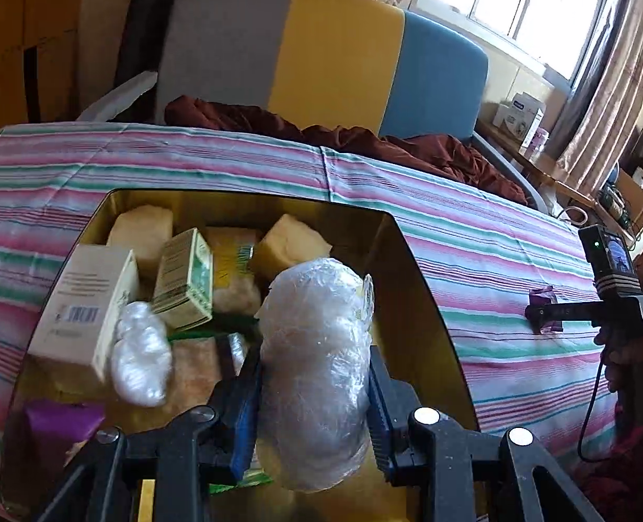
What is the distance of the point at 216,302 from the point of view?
228 mm

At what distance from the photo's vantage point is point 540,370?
11.02 inches

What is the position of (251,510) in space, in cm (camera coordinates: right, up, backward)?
(-4.1, -14.8, -14.5)

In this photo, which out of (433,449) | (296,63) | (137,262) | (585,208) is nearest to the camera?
(433,449)

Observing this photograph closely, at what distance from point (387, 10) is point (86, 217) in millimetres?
1048

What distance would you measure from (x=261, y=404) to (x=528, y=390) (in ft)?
0.957

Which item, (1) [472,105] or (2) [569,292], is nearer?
(2) [569,292]

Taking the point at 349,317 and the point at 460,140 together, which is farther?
the point at 460,140

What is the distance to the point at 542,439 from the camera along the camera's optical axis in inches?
8.39

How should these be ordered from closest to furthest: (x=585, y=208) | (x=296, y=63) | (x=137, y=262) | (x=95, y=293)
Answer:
(x=95, y=293) → (x=137, y=262) → (x=296, y=63) → (x=585, y=208)

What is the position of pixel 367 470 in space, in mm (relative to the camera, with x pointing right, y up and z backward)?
(32, -139, -180)

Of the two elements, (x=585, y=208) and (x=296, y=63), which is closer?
(x=296, y=63)

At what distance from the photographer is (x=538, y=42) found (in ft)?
3.604

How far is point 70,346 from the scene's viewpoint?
135 millimetres

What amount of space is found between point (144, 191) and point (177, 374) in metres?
0.170

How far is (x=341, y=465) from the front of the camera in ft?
0.280

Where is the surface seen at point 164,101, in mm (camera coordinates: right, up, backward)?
(-501, 521, -854)

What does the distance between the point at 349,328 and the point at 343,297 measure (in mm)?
12

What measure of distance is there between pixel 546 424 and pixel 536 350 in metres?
0.097

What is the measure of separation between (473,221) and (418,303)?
0.314 m

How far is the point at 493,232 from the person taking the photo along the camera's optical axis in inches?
18.96

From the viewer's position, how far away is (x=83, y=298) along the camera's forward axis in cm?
16.0

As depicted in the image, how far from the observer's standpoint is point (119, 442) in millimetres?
58
